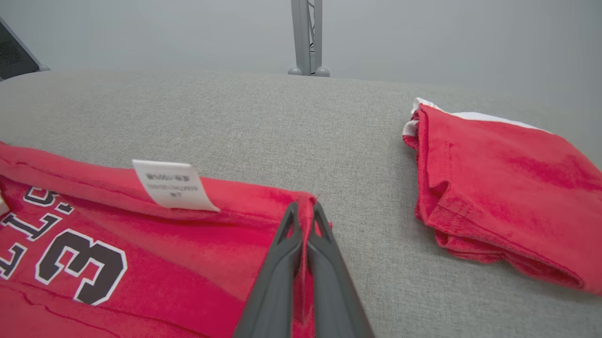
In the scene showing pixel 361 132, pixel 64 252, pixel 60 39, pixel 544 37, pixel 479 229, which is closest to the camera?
pixel 479 229

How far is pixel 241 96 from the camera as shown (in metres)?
0.30

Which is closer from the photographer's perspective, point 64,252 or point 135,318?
point 135,318

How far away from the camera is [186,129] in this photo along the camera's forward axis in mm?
260

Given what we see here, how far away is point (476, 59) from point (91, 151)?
0.71 m

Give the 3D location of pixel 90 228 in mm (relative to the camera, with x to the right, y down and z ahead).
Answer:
(-172, 34, 186)

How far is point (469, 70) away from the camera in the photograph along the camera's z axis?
0.52 meters

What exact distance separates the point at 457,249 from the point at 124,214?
0.24 m

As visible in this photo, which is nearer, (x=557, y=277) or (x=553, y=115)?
(x=557, y=277)

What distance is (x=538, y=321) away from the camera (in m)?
0.14

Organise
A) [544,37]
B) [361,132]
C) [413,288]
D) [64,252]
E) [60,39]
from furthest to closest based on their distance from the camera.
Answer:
[60,39] → [544,37] → [361,132] → [64,252] → [413,288]

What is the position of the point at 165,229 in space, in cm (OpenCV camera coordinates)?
(-10.1, 3.2, 17.2)

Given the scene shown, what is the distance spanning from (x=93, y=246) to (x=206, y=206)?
0.345ft

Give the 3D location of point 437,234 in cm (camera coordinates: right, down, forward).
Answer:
(8.9, 3.1, 14.9)

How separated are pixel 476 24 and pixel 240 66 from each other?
56.3cm

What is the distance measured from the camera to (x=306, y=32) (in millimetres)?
552

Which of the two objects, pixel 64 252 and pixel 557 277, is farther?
pixel 64 252

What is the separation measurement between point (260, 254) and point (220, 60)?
26.45 inches

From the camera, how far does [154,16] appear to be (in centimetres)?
59.1

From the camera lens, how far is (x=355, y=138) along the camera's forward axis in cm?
23.9

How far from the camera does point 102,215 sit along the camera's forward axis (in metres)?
0.19

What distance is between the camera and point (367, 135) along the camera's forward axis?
24.2 cm

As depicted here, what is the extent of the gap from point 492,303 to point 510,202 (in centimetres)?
6.6
